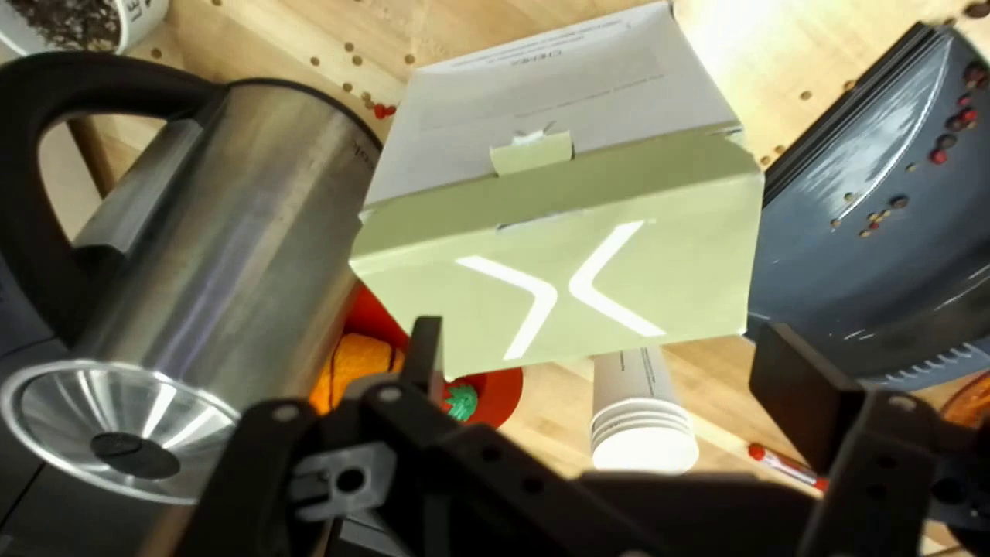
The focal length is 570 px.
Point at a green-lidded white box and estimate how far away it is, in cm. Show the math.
Pixel: (575, 257)
Edges: (365, 219), (752, 159)
Size in the image = √((752 − 365)² + (219 − 159)²) = 392 px
True size ≈ 15.6 cm
Depth = focal length × true size ÷ size in the image = 570 × 15.6 ÷ 392 = 22.7 cm
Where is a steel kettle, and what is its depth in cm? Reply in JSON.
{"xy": [190, 299], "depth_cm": 25.8}
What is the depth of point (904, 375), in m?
0.433
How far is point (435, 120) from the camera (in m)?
0.298
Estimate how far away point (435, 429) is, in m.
0.100
